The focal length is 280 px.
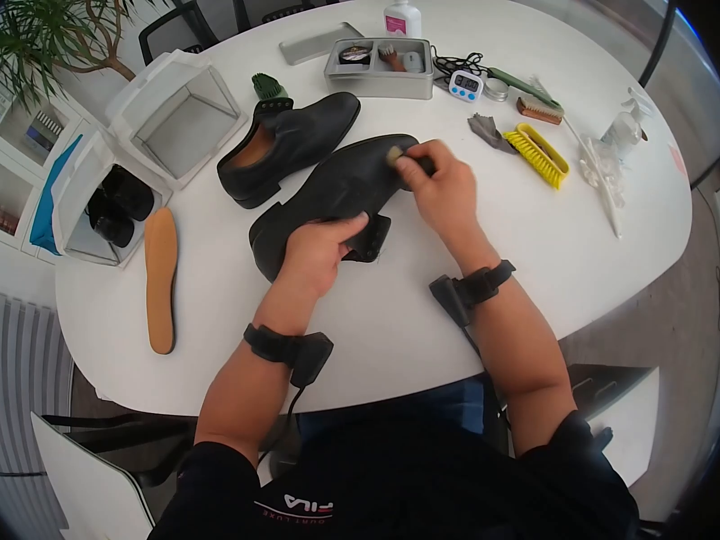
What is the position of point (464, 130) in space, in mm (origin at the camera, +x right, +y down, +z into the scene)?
(195, -252, 433)

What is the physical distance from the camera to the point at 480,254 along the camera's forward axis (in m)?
0.297

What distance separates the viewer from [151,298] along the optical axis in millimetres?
408

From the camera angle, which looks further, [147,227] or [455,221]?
[147,227]

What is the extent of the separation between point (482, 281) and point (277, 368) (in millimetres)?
259

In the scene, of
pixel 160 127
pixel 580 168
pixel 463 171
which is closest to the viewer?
pixel 463 171

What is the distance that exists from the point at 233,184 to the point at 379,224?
24.6 cm

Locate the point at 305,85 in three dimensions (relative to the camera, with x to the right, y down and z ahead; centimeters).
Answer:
(-11.3, -41.1, 50.8)

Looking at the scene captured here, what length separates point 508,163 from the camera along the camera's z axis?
0.402 m

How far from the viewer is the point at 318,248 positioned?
302 millimetres

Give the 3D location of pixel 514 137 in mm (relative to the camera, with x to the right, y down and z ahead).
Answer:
(283, -233, 399)

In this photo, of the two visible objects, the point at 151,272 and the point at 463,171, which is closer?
the point at 463,171

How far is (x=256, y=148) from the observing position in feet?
1.302

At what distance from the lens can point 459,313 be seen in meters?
0.332

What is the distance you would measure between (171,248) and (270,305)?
0.949 ft

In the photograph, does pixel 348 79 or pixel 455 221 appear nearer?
pixel 455 221

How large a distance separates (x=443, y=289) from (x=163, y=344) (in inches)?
18.20

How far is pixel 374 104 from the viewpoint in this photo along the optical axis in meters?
0.458

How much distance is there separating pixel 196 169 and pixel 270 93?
22.5cm

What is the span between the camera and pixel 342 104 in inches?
17.17

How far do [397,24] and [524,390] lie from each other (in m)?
0.726

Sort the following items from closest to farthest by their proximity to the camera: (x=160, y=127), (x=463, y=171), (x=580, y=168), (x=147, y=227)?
1. (x=463, y=171)
2. (x=580, y=168)
3. (x=147, y=227)
4. (x=160, y=127)

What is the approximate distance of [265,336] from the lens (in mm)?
294
